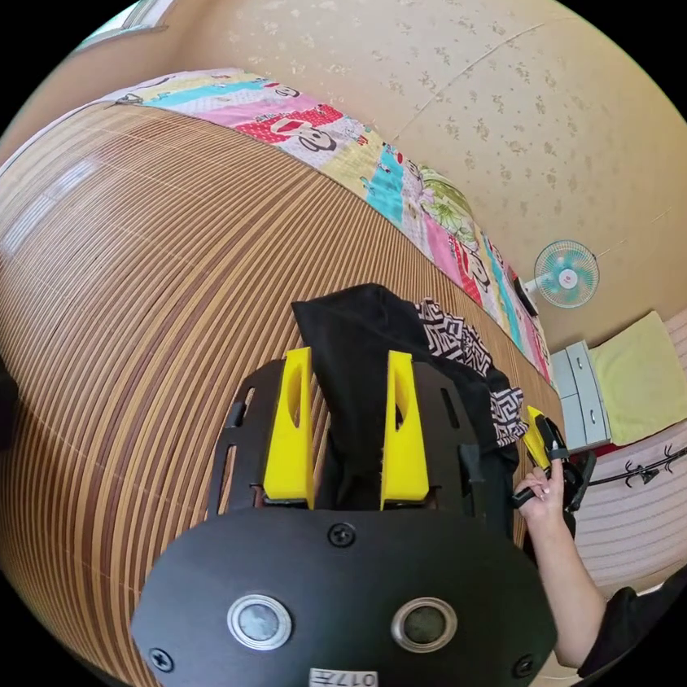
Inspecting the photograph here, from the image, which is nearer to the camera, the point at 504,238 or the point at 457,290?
the point at 457,290

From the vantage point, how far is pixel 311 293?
11.48 inches

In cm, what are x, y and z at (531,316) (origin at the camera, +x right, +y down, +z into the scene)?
(119.3, -19.1, 115.7)

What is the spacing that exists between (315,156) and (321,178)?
115 millimetres

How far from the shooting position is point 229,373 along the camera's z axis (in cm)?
19.8

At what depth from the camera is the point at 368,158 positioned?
68.3 cm

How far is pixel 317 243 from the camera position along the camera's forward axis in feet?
1.120

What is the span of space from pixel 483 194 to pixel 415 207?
0.755 metres

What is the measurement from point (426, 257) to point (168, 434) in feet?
2.064

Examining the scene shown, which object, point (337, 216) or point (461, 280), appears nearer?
point (337, 216)

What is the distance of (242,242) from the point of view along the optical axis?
0.880 feet

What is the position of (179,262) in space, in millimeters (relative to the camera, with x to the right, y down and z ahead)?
(-184, -93, 212)

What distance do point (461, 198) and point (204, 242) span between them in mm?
1207

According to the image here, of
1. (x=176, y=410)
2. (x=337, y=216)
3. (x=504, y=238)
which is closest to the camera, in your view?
(x=176, y=410)

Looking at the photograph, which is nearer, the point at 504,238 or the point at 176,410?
the point at 176,410

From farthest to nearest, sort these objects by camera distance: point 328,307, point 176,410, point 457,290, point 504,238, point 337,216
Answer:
1. point 504,238
2. point 457,290
3. point 337,216
4. point 328,307
5. point 176,410

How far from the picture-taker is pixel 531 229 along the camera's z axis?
109.6 cm

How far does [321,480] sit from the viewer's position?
0.660ft

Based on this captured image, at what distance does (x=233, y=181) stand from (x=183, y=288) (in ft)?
0.759

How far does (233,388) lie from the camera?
19.5 centimetres

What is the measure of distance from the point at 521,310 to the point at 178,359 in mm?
1430

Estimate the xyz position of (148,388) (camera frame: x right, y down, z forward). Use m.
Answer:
(-0.167, 0.036, 0.152)

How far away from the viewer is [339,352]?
0.255m
